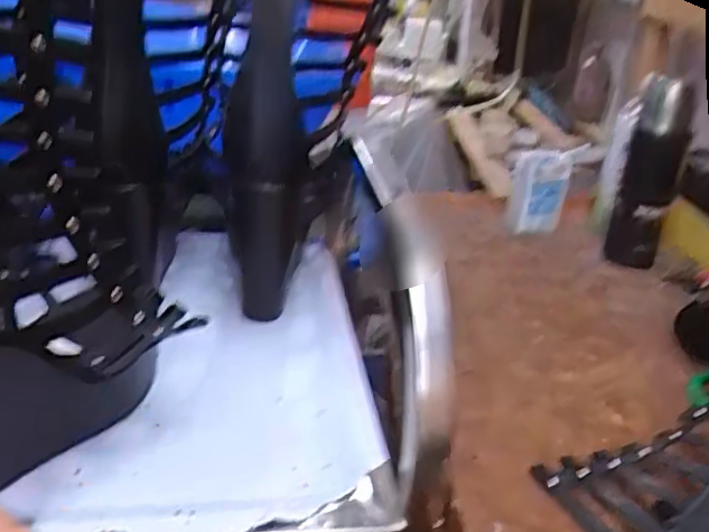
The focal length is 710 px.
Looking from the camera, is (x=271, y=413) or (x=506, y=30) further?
(x=506, y=30)

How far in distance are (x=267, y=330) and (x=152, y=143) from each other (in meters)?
0.194

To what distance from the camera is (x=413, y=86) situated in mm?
1720

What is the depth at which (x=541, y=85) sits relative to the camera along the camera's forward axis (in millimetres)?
1862

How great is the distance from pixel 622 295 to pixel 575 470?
347mm

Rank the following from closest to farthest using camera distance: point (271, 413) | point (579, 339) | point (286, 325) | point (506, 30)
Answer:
1. point (271, 413)
2. point (286, 325)
3. point (579, 339)
4. point (506, 30)

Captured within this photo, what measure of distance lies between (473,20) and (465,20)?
1.57 inches

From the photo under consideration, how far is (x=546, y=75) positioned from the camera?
1853 mm

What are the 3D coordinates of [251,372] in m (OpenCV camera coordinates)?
(-0.086, 0.089, 0.595)

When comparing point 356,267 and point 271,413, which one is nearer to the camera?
point 271,413

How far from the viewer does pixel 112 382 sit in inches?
18.93

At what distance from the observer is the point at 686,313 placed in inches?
27.94

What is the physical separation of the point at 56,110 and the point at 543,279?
0.603m

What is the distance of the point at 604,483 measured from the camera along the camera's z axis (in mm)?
534

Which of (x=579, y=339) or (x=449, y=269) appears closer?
(x=579, y=339)

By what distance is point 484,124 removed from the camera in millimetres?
1461

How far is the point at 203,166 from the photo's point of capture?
0.658 metres

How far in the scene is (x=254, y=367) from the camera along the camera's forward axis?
60.0 centimetres

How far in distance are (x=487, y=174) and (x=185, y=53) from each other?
86.4 cm

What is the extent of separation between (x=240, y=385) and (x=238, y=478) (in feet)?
0.347

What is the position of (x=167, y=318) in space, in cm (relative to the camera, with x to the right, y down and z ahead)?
(-12.1, 3.4, 46.3)

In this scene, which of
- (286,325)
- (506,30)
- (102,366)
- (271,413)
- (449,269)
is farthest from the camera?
(506,30)

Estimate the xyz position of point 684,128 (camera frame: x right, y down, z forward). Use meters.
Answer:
(0.392, -0.164, 0.846)
